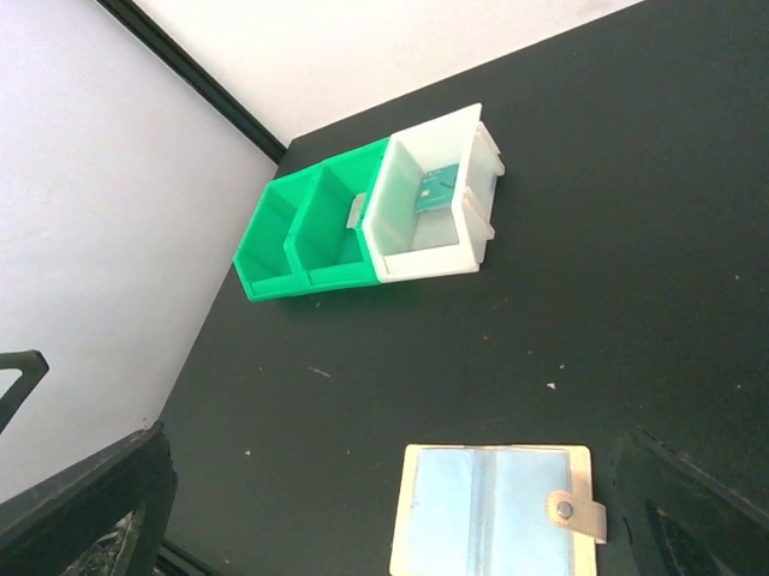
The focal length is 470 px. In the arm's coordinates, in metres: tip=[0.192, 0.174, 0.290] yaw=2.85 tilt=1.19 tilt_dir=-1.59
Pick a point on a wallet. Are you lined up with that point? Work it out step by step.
Wallet: pixel (484, 510)
Spot straight below the gripper: below the image
Gap right in the image ≈ -0.104 m
Gap up in the image ≈ 0.052 m
Image right, in the arm's axes = (cos(yaw), sin(yaw)) = (cos(2.85), sin(2.85)) = (-0.958, 0.287)
Image up, in the arm's axes = (-sin(yaw), cos(yaw)) = (-0.287, -0.958)
Move = gap right × image right + gap up × image up = -0.104 × (-0.958, 0.287) + 0.052 × (-0.287, -0.958) = (0.085, -0.080) m
Goal = tip + move = (0.192, 0.174) + (0.085, -0.080) = (0.277, 0.094) m
Distance to move = √(0.085² + (-0.080)²) = 0.117 m
Lined up (within 0.02 m)? 0.117 ≥ 0.02, so no
